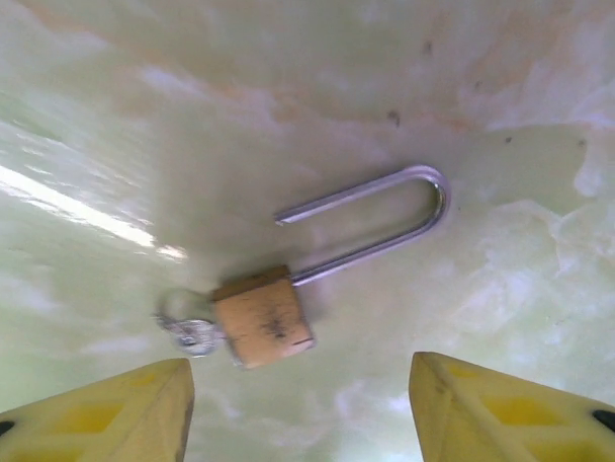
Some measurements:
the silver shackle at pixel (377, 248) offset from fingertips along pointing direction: 4 centimetres.
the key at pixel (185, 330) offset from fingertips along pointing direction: 4 centimetres.
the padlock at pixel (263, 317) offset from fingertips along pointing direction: 3 centimetres.
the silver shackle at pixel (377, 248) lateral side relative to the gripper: Right.
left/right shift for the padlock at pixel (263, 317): Left by 1 centimetre.
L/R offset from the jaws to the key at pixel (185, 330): Left by 4 centimetres.
